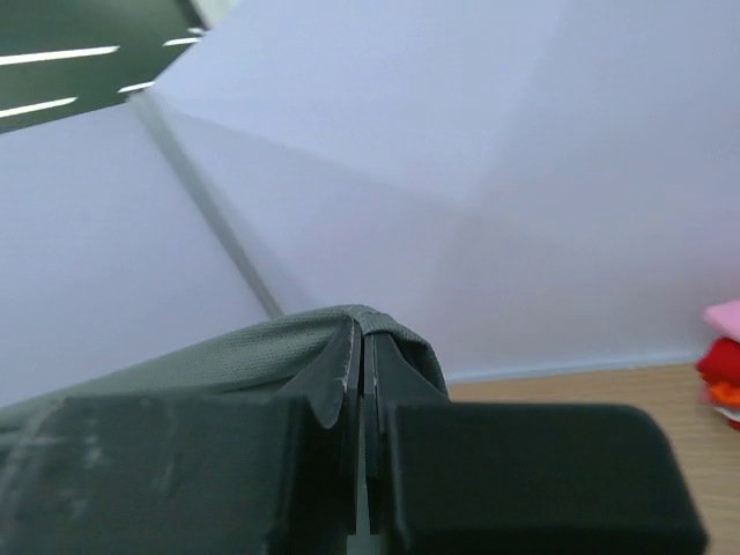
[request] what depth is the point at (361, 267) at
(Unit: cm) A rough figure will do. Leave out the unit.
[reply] 104
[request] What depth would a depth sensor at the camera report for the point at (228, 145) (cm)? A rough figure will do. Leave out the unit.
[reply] 101
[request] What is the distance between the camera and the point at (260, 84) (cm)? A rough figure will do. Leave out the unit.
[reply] 90
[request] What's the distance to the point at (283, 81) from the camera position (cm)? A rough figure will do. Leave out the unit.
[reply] 87
